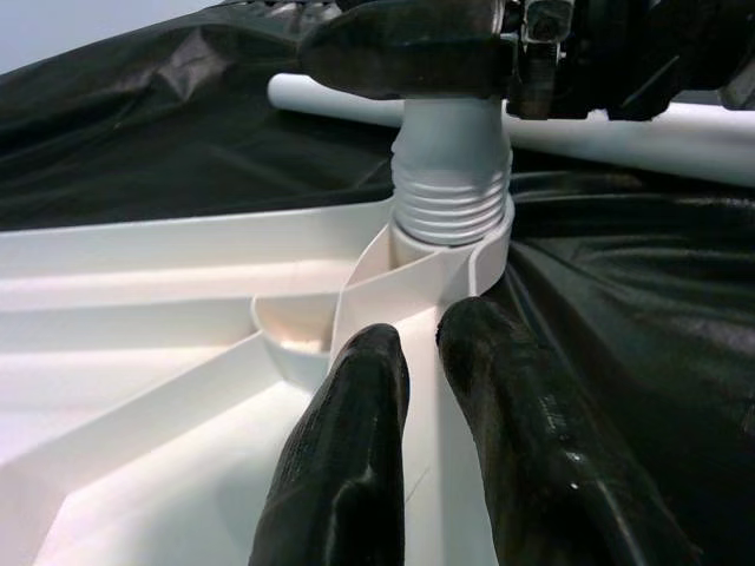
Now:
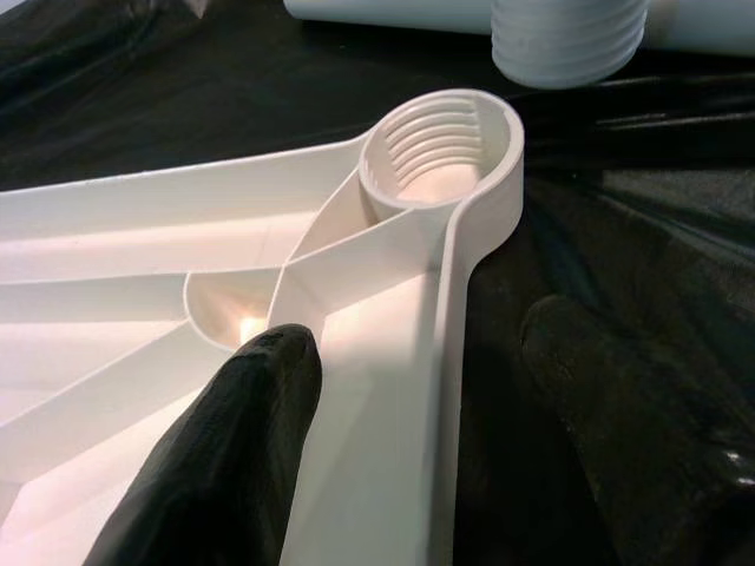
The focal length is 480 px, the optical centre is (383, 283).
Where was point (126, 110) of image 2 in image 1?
[118, 169]
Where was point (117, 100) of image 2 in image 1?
[108, 161]
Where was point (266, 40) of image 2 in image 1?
[245, 123]
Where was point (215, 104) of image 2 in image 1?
[205, 169]
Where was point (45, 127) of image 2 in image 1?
[33, 180]
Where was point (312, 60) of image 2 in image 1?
[288, 141]
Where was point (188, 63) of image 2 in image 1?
[175, 135]
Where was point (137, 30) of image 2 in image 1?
[123, 105]
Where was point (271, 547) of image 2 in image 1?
on the gripper
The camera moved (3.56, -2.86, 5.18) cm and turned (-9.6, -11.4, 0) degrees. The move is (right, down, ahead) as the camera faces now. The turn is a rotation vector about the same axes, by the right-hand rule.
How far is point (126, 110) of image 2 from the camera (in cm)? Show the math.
In image 1: (118, 169)
Lens distortion: small
Without the rotation = (118, 169) rotated by (9.6, 11.4, 0) degrees = (222, 93)
Disparity in x = 222 − 126 = 96 px
Pixels from centre = 222 − 383 = -161 px
Depth = (focal length × move right − pixels from centre × move ahead) ÷ disparity = (480 × 3.56 − (-161) × 5.18) ÷ 96 = (1708.8 − (-833.98)) ÷ 96 = 2542.78 ÷ 96 = 26.5 cm
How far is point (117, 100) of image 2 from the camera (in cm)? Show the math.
In image 1: (108, 161)
Lens distortion: small
Without the rotation = (108, 161) rotated by (9.6, 11.4, 0) degrees = (212, 86)
Disparity in x = 212 − 117 = 95 px
Pixels from centre = 212 − 383 = -171 px
Depth = (focal length × move right − pixels from centre × move ahead) ÷ disparity = (480 × 3.56 − (-171) × 5.18) ÷ 95 = (1708.8 − (-885.78)) ÷ 95 = 2594.58 ÷ 95 = 27.3 cm
